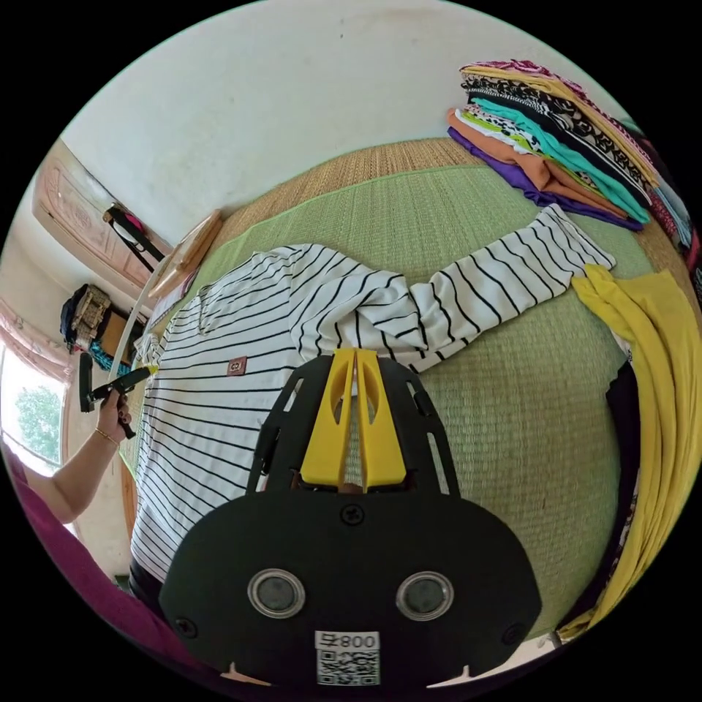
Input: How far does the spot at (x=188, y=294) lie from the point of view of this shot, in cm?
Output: 55.6 centimeters
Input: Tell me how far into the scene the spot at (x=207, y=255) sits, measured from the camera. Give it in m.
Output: 0.619 meters
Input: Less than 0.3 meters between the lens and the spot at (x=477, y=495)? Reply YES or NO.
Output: YES
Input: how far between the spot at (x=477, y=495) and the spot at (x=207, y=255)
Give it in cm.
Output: 99.0 centimeters
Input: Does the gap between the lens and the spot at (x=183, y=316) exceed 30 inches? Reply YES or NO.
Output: NO
